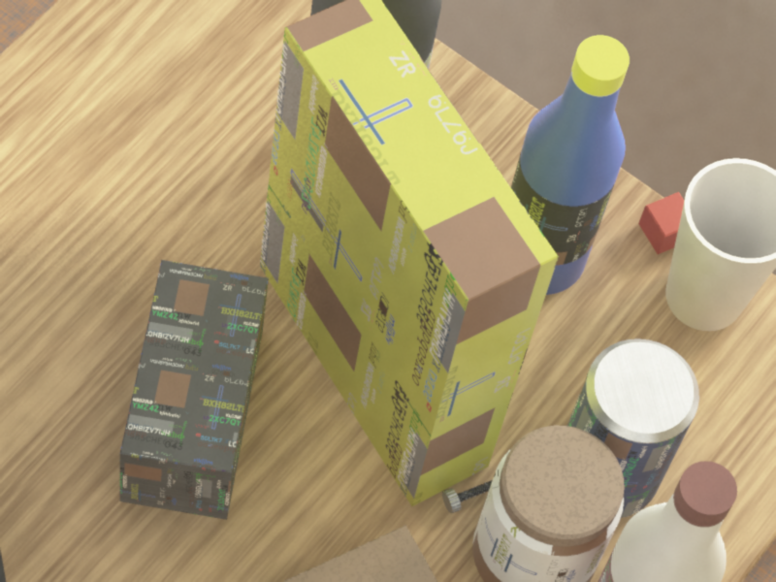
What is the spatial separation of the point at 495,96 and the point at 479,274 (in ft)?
1.30

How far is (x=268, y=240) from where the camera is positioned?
1492 mm

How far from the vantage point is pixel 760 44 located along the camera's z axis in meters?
1.96

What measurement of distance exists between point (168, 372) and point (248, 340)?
0.171 ft

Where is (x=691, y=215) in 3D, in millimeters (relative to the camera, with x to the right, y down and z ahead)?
(183, -45, 1452)

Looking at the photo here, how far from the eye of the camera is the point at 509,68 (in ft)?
7.29

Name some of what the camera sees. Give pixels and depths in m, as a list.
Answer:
- cup (733, 228): 1.527 m
- bottle (574, 157): 1.409 m

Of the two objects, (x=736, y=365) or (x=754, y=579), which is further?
(x=754, y=579)

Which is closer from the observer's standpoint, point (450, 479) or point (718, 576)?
point (718, 576)

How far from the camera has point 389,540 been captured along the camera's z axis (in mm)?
1411

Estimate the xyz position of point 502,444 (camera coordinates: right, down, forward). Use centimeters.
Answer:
(7.1, 9.5, 149.3)

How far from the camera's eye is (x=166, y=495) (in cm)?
143.1

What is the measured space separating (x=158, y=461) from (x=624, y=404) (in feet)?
0.89

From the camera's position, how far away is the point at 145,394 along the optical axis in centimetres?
140.5

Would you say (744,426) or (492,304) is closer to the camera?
(492,304)

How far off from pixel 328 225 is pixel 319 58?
0.406 ft

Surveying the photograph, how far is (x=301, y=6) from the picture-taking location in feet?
5.35

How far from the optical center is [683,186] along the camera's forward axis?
7.138 ft
